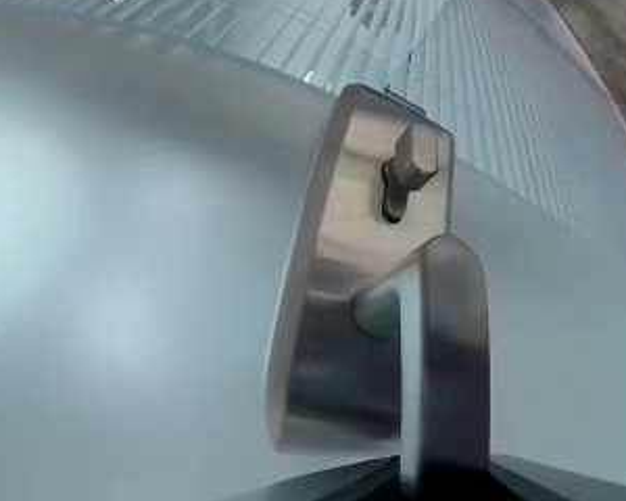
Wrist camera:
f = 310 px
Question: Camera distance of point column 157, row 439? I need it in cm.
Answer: Approximately 15.3 cm

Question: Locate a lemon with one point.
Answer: Lemon not visible

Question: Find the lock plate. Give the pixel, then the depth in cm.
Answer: column 345, row 272, 12.5 cm

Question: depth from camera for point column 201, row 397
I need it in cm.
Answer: Approximately 16.9 cm

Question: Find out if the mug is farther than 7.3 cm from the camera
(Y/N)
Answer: Not found

